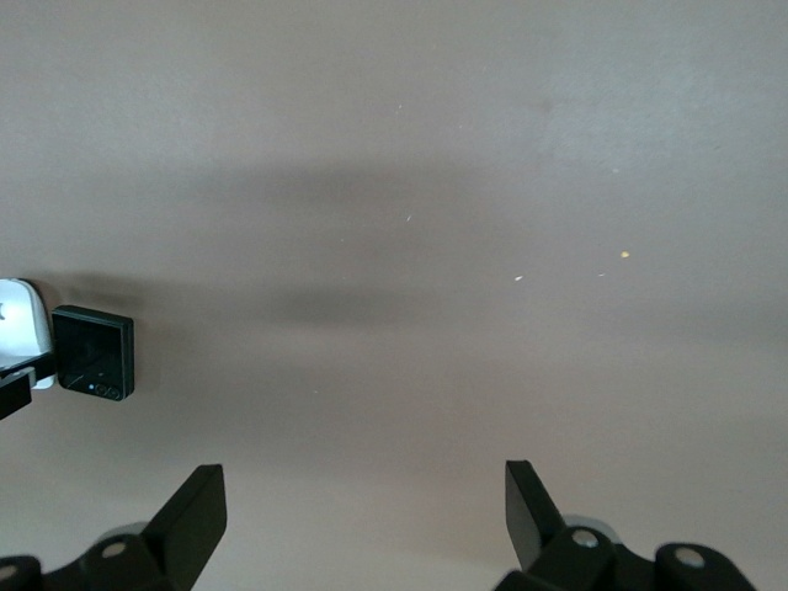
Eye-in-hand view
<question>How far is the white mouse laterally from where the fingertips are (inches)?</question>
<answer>13.1 inches left</answer>
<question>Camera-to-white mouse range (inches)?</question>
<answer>17.4 inches</answer>
